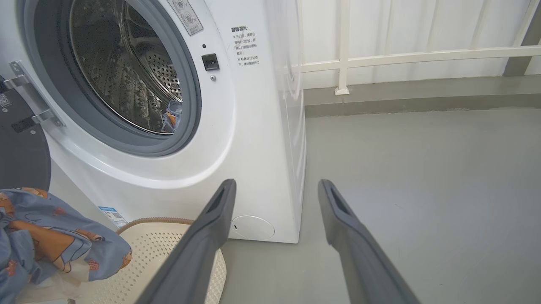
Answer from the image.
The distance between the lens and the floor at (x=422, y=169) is 68.0 cm.
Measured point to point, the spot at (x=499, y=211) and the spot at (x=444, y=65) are 81.2 cm apart.
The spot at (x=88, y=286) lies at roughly 40.7 cm from the camera.
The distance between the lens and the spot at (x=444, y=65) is 100.6 cm.
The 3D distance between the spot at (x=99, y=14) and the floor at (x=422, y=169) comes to 104.4 cm.
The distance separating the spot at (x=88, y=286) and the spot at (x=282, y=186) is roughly 46.0 cm.
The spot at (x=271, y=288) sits 47.0 cm from the camera.
